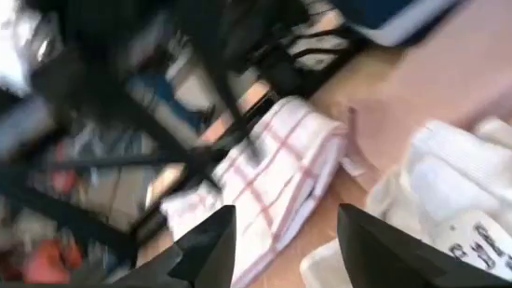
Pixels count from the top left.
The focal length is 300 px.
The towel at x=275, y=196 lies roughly 20 cm from the fingertips.
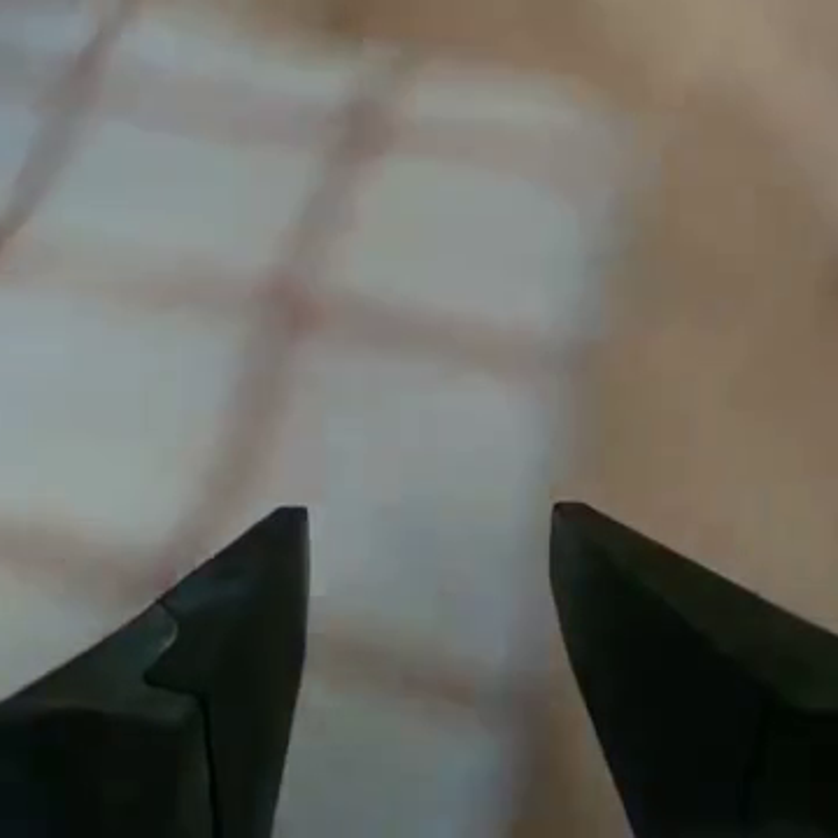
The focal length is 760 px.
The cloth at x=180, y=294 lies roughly 9 cm from the fingertips.
